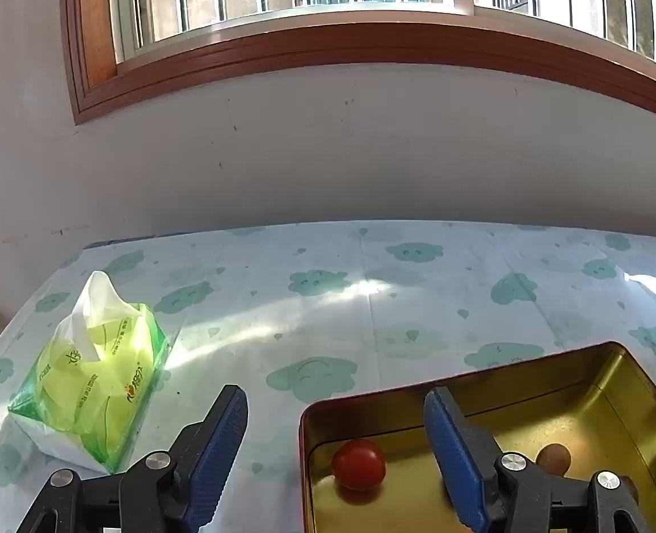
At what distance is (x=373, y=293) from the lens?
341 mm

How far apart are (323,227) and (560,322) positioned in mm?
313

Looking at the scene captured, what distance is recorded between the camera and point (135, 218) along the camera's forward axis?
66.4 cm

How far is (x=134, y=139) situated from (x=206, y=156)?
16.5cm

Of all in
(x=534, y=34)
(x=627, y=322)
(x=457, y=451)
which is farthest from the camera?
(x=534, y=34)

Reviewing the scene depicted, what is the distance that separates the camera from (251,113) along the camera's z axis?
0.534 m

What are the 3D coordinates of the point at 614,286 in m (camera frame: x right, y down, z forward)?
(0.344, 0.014, 0.316)

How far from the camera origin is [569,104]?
433 millimetres

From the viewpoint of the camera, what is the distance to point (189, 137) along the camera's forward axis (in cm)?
56.5

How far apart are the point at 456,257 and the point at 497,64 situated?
324mm

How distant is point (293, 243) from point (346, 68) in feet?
0.953

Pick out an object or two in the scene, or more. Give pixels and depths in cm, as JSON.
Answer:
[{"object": "tablecloth", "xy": [389, 279], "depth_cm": 35.9}, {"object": "tomato", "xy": [357, 464], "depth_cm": 16.8}, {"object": "tissue pack", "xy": [95, 376], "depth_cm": 19.7}]

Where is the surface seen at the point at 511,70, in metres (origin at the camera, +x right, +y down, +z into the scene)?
(0.276, -0.310, 0.424)

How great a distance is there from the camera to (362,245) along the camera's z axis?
420mm

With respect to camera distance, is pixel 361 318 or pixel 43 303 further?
pixel 43 303

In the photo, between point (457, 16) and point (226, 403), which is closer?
point (226, 403)

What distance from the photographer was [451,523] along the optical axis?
14.9 cm

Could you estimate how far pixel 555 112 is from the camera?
1.465ft
